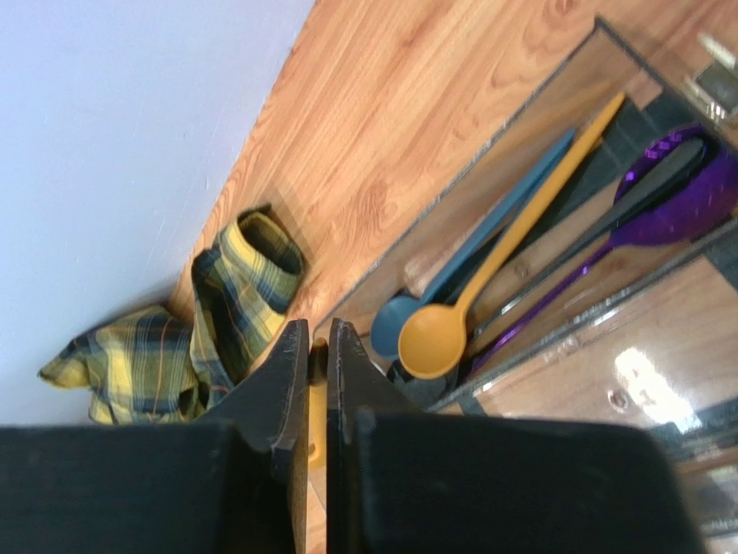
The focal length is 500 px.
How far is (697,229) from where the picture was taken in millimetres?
210

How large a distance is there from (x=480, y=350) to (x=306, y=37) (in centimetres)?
25.4

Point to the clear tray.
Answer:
(639, 288)

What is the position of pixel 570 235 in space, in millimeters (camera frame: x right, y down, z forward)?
(99, -21, 258)

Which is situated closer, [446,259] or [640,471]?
[640,471]

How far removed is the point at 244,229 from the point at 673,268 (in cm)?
30.6

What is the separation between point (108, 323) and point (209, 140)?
306 millimetres

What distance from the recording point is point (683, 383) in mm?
236

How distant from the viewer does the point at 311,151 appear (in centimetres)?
37.9

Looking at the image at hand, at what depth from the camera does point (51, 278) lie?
1.478ft

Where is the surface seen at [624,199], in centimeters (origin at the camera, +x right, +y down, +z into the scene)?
(11.1, -3.4, 22.9)

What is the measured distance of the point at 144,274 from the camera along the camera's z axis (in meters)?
0.534

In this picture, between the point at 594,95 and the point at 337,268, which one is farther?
the point at 337,268

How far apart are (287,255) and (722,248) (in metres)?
0.292

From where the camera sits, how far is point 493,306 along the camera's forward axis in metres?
0.293

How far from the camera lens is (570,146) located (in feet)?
0.819

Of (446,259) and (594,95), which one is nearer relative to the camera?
(594,95)

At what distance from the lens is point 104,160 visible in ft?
1.194
